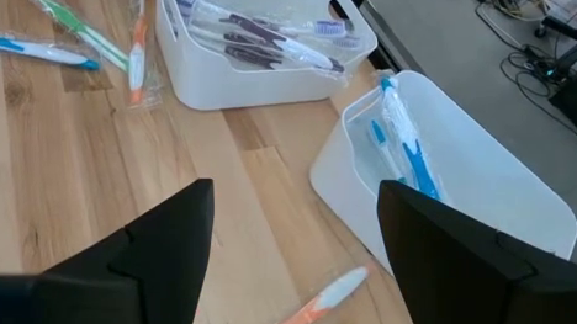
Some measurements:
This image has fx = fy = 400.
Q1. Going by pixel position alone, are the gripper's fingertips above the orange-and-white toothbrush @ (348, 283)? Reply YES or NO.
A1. YES.

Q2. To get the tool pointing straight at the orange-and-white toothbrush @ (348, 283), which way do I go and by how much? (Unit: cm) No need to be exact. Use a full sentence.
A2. The lateral and vertical move bringing the gripper in line with the orange-and-white toothbrush @ (348, 283) is 6 centimetres right and 17 centimetres down.

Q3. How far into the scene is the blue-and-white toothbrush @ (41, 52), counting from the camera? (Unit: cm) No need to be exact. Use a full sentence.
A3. The z-distance from the camera to the blue-and-white toothbrush @ (41, 52) is 35 centimetres.

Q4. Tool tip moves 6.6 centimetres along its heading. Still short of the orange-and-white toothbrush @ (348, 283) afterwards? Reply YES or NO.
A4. YES.

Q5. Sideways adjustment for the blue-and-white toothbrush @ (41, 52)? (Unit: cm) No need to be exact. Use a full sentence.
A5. Laterally, the blue-and-white toothbrush @ (41, 52) lies away from the gripper tips by 20 centimetres left.

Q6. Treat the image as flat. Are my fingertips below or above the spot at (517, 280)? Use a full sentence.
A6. In the image, the fingertips are above the spot at (517, 280).

